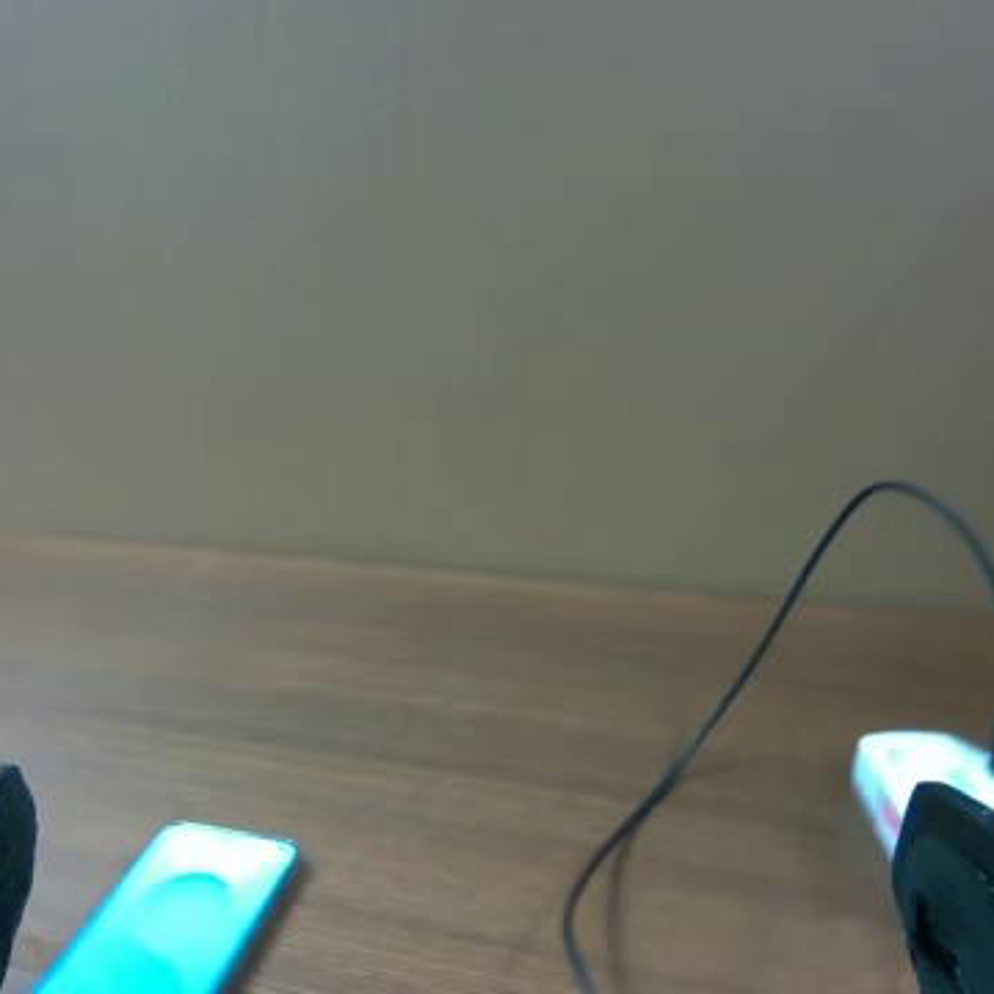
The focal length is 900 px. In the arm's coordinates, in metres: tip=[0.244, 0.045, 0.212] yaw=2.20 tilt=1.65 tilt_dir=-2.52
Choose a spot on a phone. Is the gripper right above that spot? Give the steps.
Phone: pixel (172, 934)
Where the gripper would land: below the picture
Offset right in the picture ~ -0.123 m
Offset up in the picture ~ 0.193 m
Picture right, in the arm's axes = (cos(yaw), sin(yaw)) = (cos(2.20), sin(2.20)) = (-0.589, 0.808)
Picture up, in the arm's axes = (-sin(yaw), cos(yaw)) = (-0.808, -0.589)
Move = offset right * picture right + offset up * picture up = -0.123 * (-0.589, 0.808) + 0.193 * (-0.808, -0.589) = (-0.083, -0.213) m
New position = tip + move = (0.244, 0.045) + (-0.083, -0.213) = (0.161, -0.168) m
Length of the move = sqrt((-0.083)**2 + (-0.213)**2) = 0.229 m
Lined up (within 0.02 m)? 0.229 >= 0.02, so no
